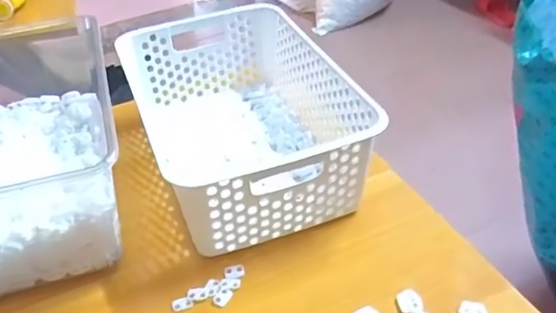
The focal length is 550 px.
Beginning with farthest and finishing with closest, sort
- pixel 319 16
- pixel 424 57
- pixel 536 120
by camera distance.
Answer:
pixel 424 57 > pixel 319 16 > pixel 536 120

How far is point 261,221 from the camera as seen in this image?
0.509 meters

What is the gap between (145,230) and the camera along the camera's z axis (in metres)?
0.565

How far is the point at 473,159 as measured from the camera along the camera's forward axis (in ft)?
7.267

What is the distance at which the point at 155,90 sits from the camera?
0.700 meters

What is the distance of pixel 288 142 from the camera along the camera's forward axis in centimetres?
64.1

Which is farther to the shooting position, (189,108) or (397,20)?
(397,20)

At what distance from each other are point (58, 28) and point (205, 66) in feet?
1.390

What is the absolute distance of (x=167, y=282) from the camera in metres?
0.508

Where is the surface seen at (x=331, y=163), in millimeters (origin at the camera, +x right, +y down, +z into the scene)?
(47, 6, 495)

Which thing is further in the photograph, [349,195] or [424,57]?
[424,57]

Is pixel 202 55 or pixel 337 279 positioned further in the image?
pixel 202 55

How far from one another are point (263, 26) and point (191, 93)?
0.127 metres

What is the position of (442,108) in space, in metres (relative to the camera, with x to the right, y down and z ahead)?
(0.652, -0.191, 2.244)

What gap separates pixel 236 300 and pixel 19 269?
0.631 ft

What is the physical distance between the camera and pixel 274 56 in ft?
2.410

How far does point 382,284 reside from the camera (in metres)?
0.495

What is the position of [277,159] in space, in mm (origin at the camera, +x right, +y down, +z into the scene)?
(-1, 4, 624)

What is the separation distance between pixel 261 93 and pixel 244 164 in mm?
150

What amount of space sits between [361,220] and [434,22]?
1.719m

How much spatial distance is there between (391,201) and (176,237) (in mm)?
223

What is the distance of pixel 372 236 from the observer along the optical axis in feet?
1.770

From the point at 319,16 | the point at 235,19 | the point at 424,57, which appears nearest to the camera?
the point at 235,19
